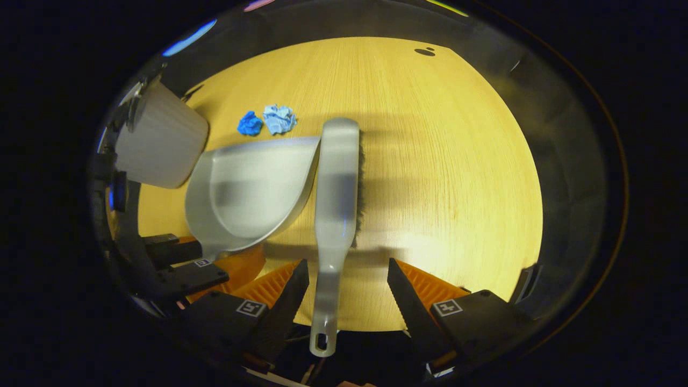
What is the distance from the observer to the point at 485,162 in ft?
0.63

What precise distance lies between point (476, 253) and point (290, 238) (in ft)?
0.84

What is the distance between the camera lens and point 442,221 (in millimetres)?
194

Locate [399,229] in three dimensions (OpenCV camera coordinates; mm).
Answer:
(71, 25, 201)

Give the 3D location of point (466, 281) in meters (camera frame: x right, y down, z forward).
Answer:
(0.177, 0.112, 0.180)

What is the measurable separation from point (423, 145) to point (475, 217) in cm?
13.2

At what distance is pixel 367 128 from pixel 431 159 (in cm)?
9.8

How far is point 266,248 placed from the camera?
0.724 feet

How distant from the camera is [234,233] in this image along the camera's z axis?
223mm

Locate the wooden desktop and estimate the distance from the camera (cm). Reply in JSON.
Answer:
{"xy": [457, 161], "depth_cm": 19.8}

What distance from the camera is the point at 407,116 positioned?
0.21 metres

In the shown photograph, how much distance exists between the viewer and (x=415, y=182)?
204 millimetres

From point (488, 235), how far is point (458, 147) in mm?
150

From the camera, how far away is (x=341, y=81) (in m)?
0.23

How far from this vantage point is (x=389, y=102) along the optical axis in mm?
219

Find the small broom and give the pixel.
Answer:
[336, 188]
